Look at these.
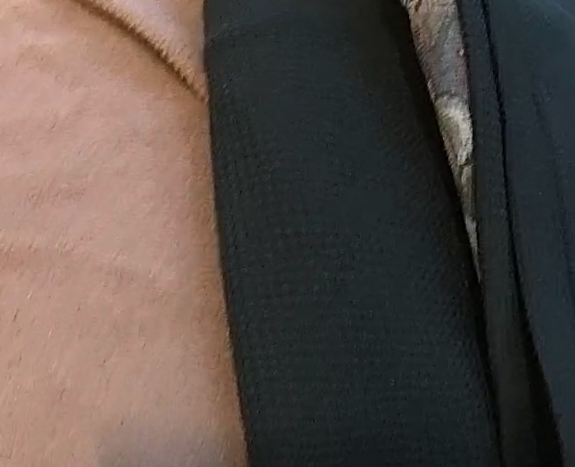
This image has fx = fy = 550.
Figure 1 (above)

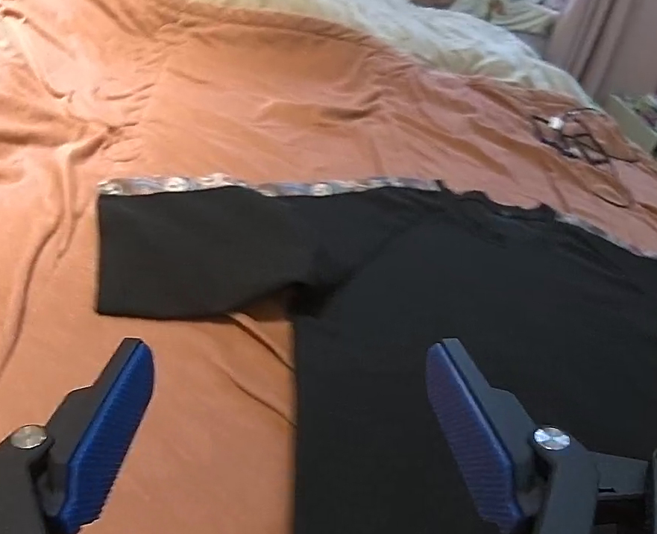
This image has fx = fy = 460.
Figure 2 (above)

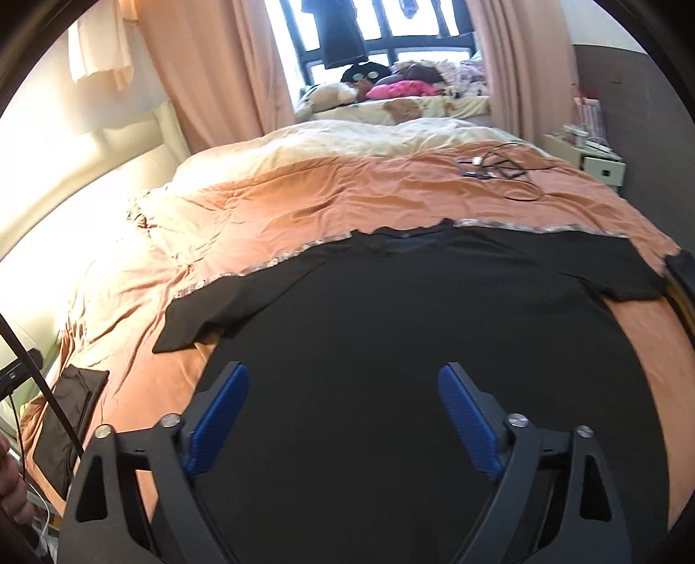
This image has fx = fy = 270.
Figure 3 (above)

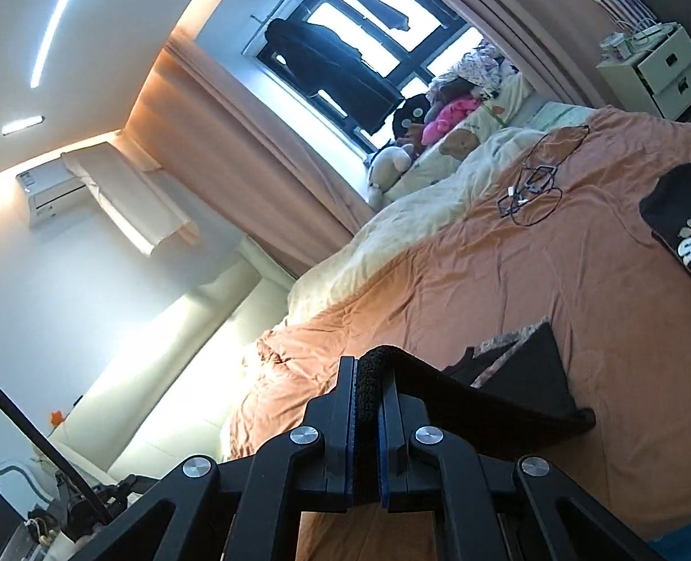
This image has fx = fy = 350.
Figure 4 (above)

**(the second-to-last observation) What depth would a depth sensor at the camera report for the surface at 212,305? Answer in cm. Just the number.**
46.0

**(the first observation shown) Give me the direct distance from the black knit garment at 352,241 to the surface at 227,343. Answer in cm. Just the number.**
3.8

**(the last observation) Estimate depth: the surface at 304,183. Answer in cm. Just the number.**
182.3

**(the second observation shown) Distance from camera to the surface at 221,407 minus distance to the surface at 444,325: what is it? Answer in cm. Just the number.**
-10.4

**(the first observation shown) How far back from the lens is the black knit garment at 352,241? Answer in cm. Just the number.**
12.9

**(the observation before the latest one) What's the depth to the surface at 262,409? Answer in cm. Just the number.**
32.1

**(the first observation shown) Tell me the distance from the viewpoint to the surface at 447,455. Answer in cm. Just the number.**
11.6

